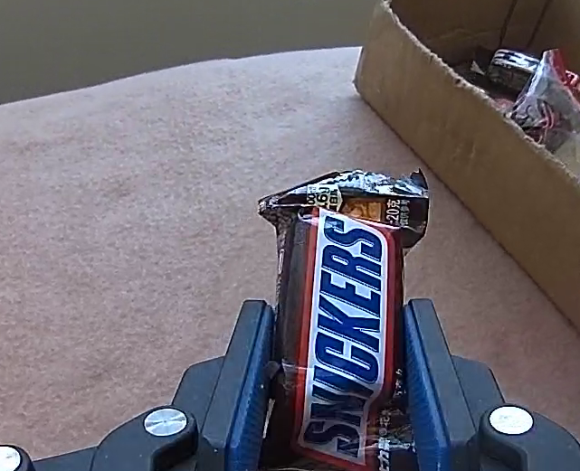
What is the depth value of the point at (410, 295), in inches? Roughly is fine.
9 in

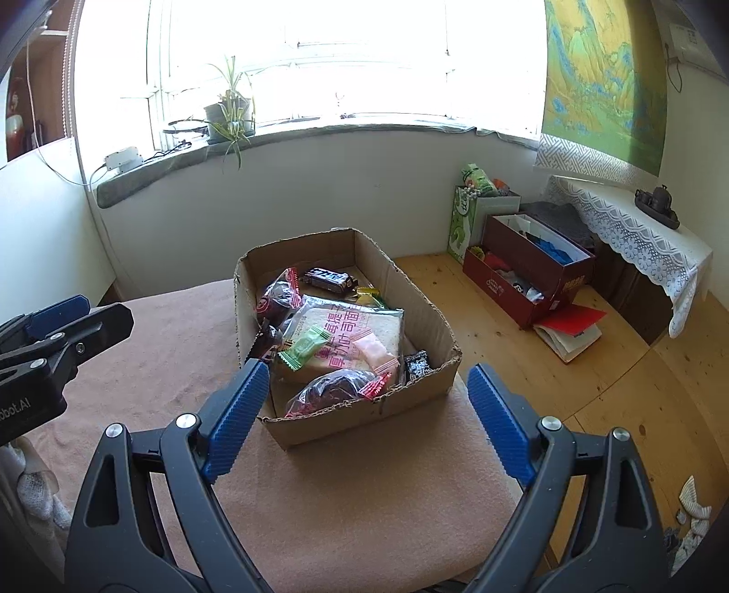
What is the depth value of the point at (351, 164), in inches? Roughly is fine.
28 in

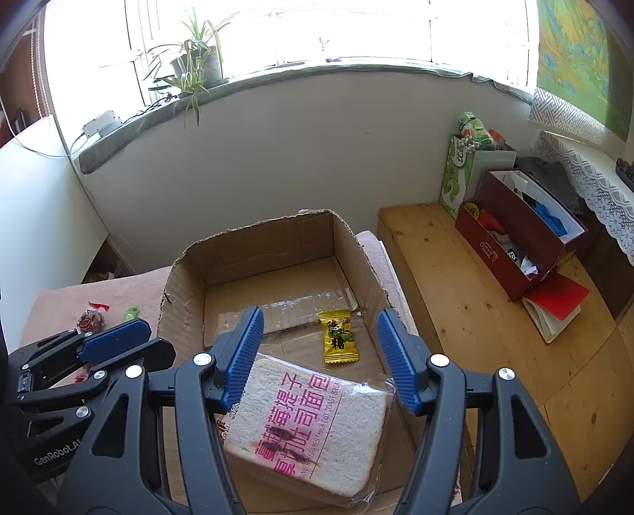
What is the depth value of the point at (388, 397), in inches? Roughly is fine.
5 in

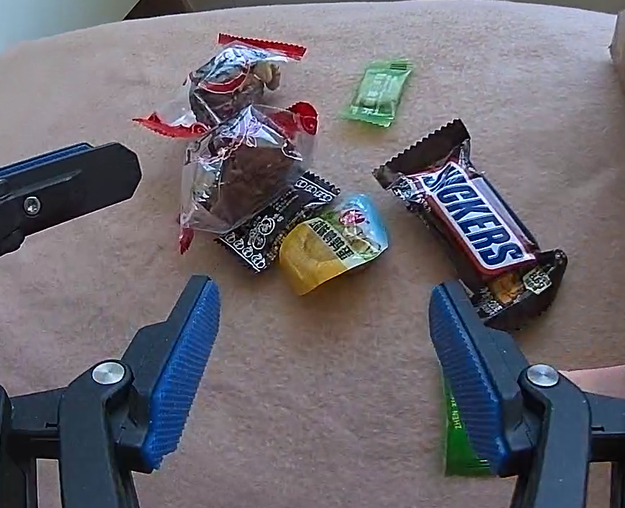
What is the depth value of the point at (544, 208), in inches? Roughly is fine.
6 in

